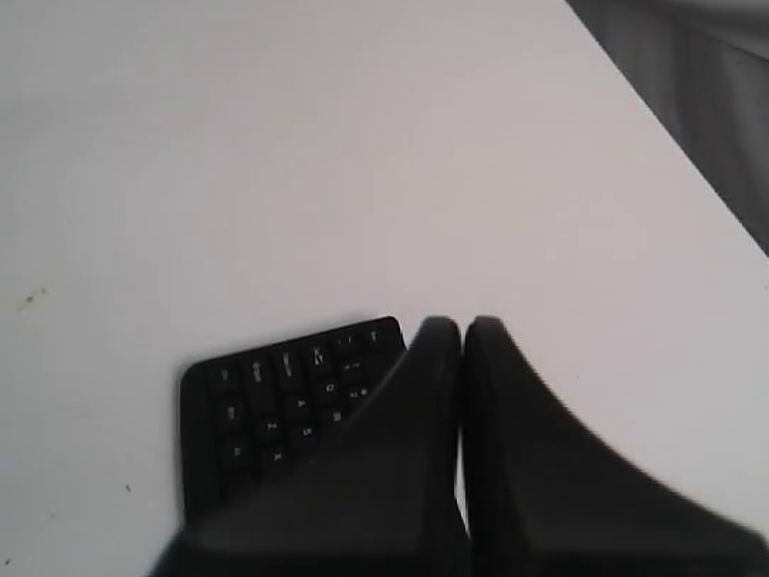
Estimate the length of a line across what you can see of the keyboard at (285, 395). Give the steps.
True span ~ 14.8 cm
Edge pixels: (182, 448), (402, 336)
Span in pixels = sqrt((402 - 182)**2 + (448 - 336)**2) = 247 px
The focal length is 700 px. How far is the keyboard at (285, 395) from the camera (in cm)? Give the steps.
Distance from the camera = focal length * true span / span in pixels = 700 * 14.8 / 247 = 41.9 cm
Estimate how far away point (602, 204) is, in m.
0.614
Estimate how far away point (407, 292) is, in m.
0.522
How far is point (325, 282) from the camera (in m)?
0.516
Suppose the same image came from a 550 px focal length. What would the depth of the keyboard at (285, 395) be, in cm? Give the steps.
Distance from the camera = focal length * true span / span in pixels = 550 * 14.8 / 247 = 33.0 cm
